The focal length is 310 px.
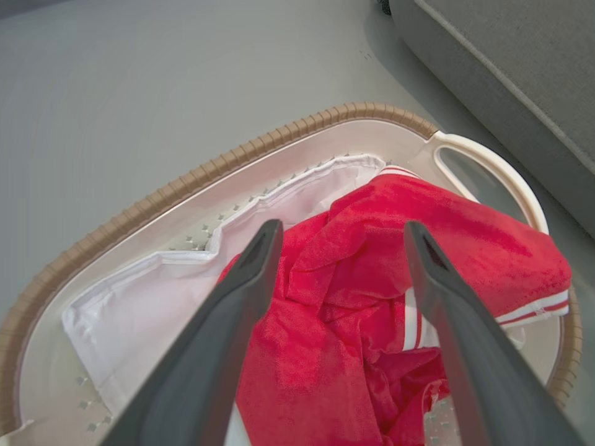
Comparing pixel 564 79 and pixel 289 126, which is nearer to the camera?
pixel 289 126

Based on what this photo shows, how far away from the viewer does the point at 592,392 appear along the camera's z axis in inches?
11.90

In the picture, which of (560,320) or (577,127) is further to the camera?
(577,127)

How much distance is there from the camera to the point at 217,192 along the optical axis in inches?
7.57

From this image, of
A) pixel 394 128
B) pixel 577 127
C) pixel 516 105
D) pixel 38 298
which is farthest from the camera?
pixel 516 105

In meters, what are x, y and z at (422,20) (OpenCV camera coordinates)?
(0.150, -0.246, 0.338)

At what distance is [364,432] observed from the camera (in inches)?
7.62

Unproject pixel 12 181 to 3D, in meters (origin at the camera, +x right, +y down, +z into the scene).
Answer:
(-0.277, -0.041, 0.313)

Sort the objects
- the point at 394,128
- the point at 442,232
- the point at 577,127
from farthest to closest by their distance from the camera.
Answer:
the point at 577,127 → the point at 394,128 → the point at 442,232

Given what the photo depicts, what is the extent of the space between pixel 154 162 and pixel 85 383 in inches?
8.89

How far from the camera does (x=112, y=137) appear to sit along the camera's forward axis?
0.341 m

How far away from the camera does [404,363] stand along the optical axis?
0.223m

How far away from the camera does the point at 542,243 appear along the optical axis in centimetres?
15.8

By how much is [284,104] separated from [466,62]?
225 mm

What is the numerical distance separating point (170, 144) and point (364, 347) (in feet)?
0.947

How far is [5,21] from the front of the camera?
1.243ft

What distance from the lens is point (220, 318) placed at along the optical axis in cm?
7.2

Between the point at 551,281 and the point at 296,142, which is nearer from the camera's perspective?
the point at 551,281

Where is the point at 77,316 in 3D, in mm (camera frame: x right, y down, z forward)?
(-111, 47, 164)

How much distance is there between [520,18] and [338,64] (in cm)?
23.1

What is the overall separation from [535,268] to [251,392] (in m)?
0.196

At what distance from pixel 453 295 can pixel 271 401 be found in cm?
17.9

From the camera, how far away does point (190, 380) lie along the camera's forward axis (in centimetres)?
6.1
